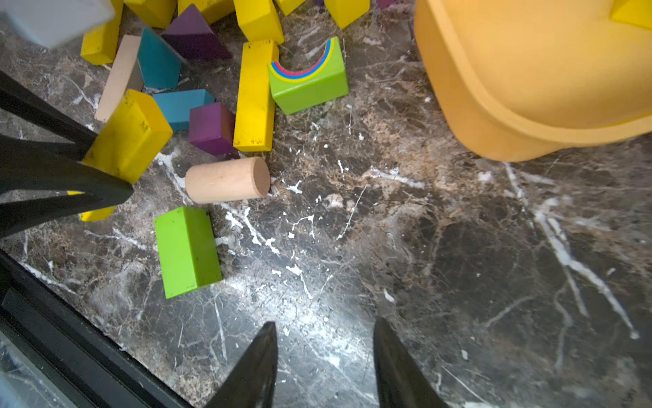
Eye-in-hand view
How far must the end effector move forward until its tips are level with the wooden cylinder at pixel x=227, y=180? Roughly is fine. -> 0.10 m
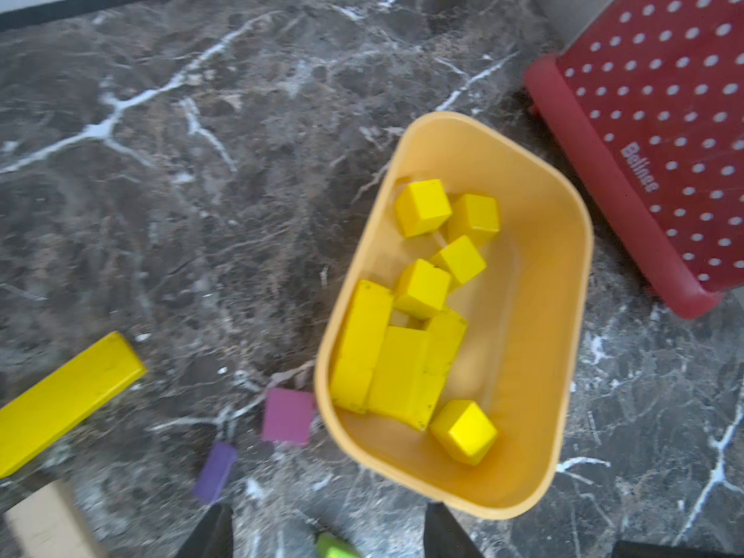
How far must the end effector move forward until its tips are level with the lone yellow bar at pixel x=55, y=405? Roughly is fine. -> 0.11 m
